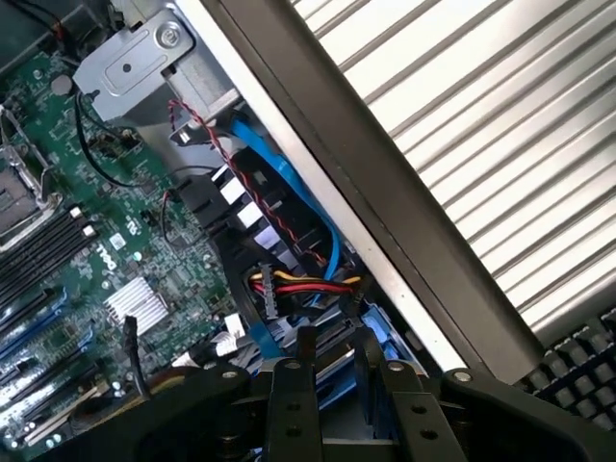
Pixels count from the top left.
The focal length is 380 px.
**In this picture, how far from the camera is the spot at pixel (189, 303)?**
Approximately 0.353 meters

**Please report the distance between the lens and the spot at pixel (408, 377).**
Approximately 0.105 meters

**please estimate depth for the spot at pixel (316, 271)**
Approximately 0.260 meters

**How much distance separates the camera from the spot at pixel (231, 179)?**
Approximately 0.267 meters

